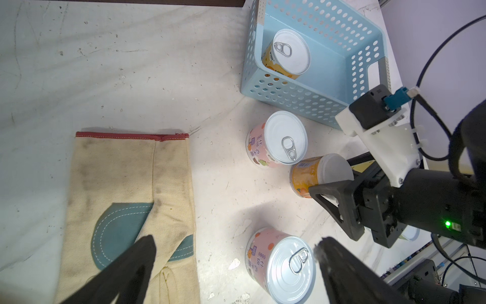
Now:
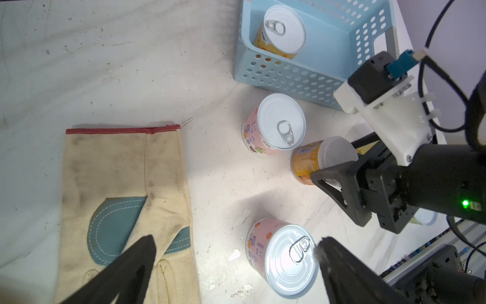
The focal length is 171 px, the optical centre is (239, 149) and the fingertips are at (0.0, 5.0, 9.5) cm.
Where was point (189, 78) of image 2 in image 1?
[199, 89]
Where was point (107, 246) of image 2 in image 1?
[111, 252]
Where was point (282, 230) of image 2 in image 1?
[283, 241]
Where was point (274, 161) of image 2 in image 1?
[275, 173]
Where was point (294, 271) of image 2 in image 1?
[293, 281]
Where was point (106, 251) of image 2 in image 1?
[110, 257]
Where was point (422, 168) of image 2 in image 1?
[412, 190]
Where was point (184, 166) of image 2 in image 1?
[190, 174]
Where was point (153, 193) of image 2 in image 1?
[160, 200]
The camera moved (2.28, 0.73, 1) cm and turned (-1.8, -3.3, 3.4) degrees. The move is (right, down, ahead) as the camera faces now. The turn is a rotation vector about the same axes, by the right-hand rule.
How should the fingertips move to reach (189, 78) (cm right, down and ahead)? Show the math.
Same point in image 1: (199, 89)
Lens distortion: small
With the camera's turn undone = (199, 89) rotated by (1.8, 3.3, -3.4) degrees = (205, 86)
Parallax in x = 205 - 189 = 16 px
Pixels from centre = 205 - 239 = -34 px
Depth = (focal length * move right - pixels from centre * move ahead) / parallax = (171 * 2.28 - (-34) * 1) / 16 = (389.88 - (-34)) / 16 = 423.88 / 16 = 26.5 cm
Right of the camera ~ -7.6 cm
Down from the camera ~ -10.4 cm
Offset = (right, down, depth) - fingertips = (-7.6, -10.4, 26.5) - (0.0, 5.0, 9.5) = (-7.6, -15.4, 17.0) cm
Would closing now pinch that exact spot? no
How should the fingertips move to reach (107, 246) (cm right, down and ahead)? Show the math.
Same point in image 1: (111, 252)
Lens distortion: small
With the camera's turn undone = (111, 252) rotated by (1.8, 3.3, -3.4) degrees = (134, 248)
Parallax in x = 134 - 107 = 27 px
Pixels from centre = 134 - 239 = -105 px
Depth = (focal length * move right - pixels from centre * move ahead) / parallax = (171 * 2.28 - (-105) * 1) / 27 = (389.88 - (-105)) / 27 = 494.88 / 27 = 18.3 cm
Right of the camera ~ -14.1 cm
Down from the camera ~ 9.7 cm
Offset = (right, down, depth) - fingertips = (-14.1, 9.7, 18.3) - (0.0, 5.0, 9.5) = (-14.1, 4.7, 8.8) cm
Would closing now pinch that exact spot? no
